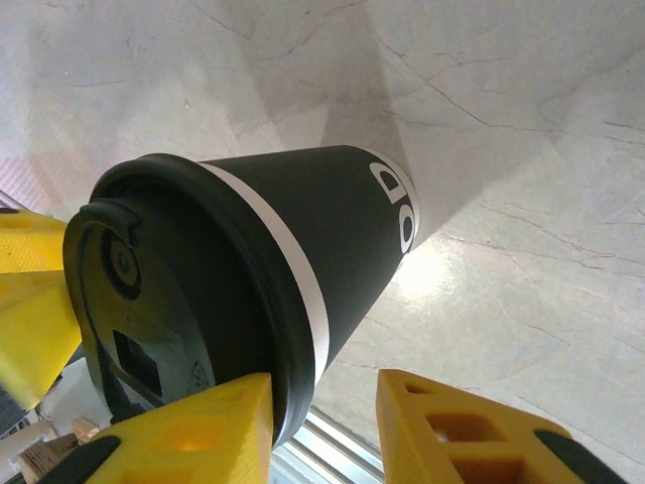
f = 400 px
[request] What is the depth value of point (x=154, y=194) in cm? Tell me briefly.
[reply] Point (x=154, y=194) is at a depth of 9.7 cm.
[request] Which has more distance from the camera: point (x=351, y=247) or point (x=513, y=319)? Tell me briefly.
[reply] Looking at point (x=513, y=319) and point (x=351, y=247), the one further back is point (x=513, y=319).
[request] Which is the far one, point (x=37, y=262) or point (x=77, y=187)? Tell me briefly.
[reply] Comparing how far point (x=37, y=262) and point (x=77, y=187) are from the camera, the farther is point (x=77, y=187).
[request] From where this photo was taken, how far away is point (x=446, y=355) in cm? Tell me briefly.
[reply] The camera sees point (x=446, y=355) at a depth of 19.8 cm.
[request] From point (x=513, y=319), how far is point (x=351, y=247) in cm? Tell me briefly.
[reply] Straight-line distance, point (x=513, y=319) to point (x=351, y=247): 9.8 cm.
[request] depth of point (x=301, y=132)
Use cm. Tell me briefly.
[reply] Relative to the camera, point (x=301, y=132) sits at a depth of 20.0 cm.
